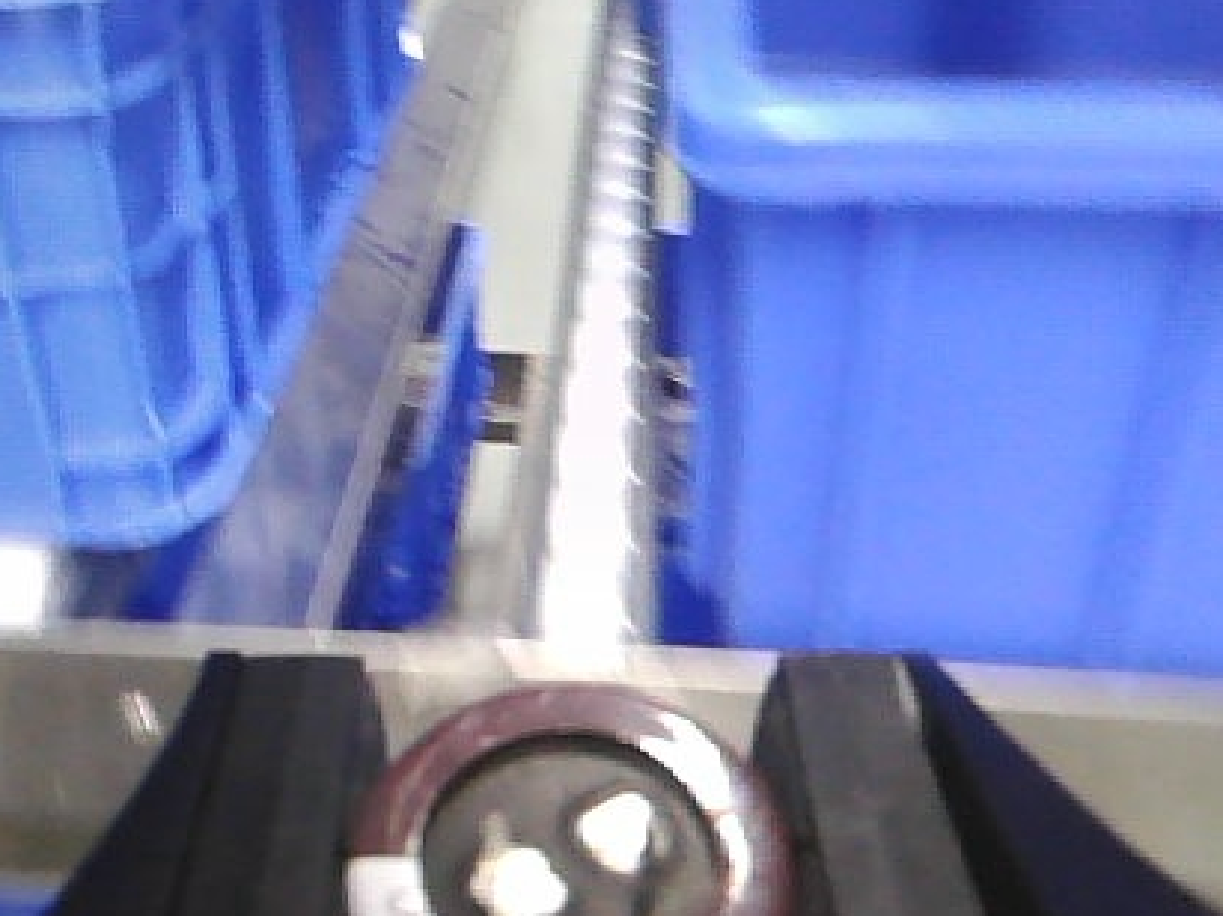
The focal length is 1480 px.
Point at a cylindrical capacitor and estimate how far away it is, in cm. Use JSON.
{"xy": [572, 872], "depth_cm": 8.8}
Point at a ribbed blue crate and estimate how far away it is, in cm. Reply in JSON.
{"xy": [10, 66], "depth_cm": 35.8}
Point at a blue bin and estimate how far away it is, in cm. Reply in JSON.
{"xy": [1093, 22], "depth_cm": 72.3}
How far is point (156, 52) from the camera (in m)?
0.385
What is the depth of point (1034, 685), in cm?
35.5
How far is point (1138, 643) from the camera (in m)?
0.360
